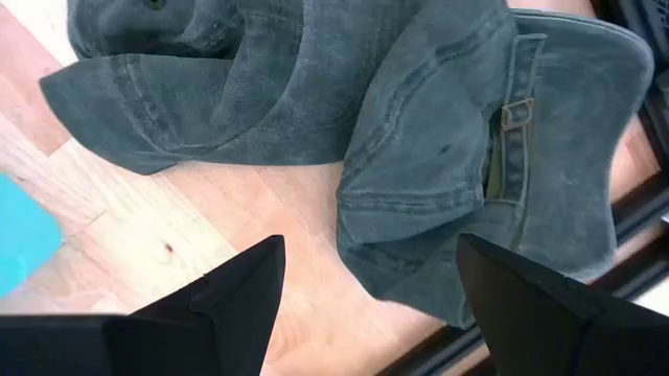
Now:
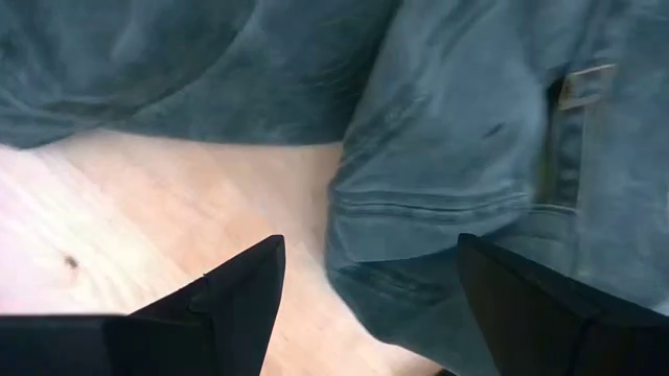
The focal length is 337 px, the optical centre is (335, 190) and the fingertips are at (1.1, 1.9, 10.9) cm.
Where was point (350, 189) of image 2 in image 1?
[350, 192]
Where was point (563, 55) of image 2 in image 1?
[496, 95]
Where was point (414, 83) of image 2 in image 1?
[383, 124]
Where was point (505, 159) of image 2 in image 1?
[457, 168]
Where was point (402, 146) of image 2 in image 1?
[381, 162]
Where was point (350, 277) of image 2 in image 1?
[355, 255]
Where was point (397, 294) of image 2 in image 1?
[391, 268]
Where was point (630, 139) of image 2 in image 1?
[563, 148]
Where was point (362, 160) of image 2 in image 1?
[356, 173]
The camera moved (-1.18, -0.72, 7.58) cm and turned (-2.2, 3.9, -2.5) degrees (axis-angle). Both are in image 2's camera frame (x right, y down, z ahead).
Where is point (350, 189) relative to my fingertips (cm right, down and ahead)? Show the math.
Same point in image 1: (350, 192)
Lens distortion: small
With the camera's turn undone = (350, 192) rotated by (2.2, -3.9, 2.5) degrees = (327, 179)
Shift in x = 327 − 350 = -23 px
Pixels from centre = 327 − 335 = -8 px
Depth = (focal length × move right − pixels from centre × move ahead) / shift = (337 × (-1.18) − (-8) × 7.58) / (-23) = (-397.66 − (-60.64)) / (-23) = -337.02 / (-23) = 14.7 cm
Right of the camera = (x − centre x) × depth / focal length = (350 − 335) × 14.7 / 337 = 0.7 cm
Down from the camera = (y − centre y) × depth / focal length = (189 − 190) × 14.7 / 337 = 0.0 cm
Offset = (right, down, depth) − fingertips = (0.7, 0.0, 14.7) − (1.1, 1.9, 10.9) = (-0.4, -1.9, 3.8) cm
Between the fingers? no
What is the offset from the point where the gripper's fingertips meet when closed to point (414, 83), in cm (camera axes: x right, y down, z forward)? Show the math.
Same point in image 1: (383, 124)
Lens distortion: small
With the camera's turn undone = (383, 124) rotated by (2.2, -3.9, 2.5) degrees = (363, 113)
Shift in x = 363 − 414 = -51 px
Pixels from centre = 363 − 335 = 28 px
Depth = (focal length × move right − pixels from centre × move ahead) / shift = (337 × (-1.18) − 28 × 7.58) / (-51) = (-397.66 − 212.24) / (-51) = -609.9 / (-51) = 12.0 cm
Right of the camera = (x − centre x) × depth / focal length = (414 − 335) × 12.0 / 337 = 2.8 cm
Down from the camera = (y − centre y) × depth / focal length = (83 − 190) × 12.0 / 337 = -3.8 cm
Offset = (right, down, depth) − fingertips = (2.8, -3.8, 12.0) − (1.1, 1.9, 10.9) = (1.7, -5.7, 1.1) cm
Between the fingers? no
